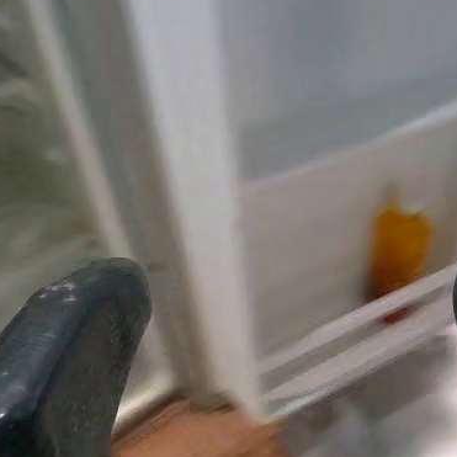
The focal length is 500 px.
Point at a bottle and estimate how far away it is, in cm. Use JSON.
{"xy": [400, 234], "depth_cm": 57.2}
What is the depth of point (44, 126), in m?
0.441
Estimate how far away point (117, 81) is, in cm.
34.7
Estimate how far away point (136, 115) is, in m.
0.355
